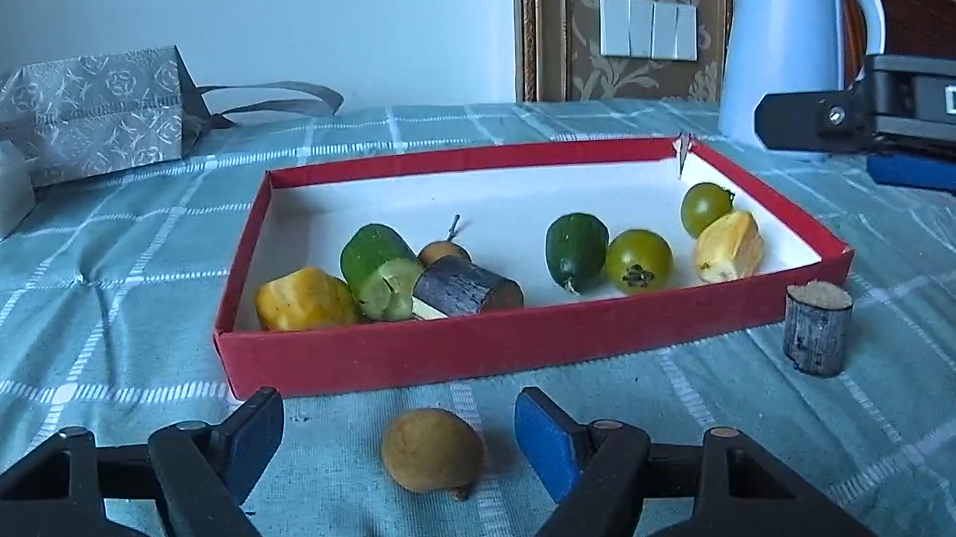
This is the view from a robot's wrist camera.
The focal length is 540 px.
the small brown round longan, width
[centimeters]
approx. 3.3 cm
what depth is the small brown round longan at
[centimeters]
approx. 15.7 cm
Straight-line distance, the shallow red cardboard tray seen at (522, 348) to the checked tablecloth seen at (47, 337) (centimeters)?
approx. 24.3 cm
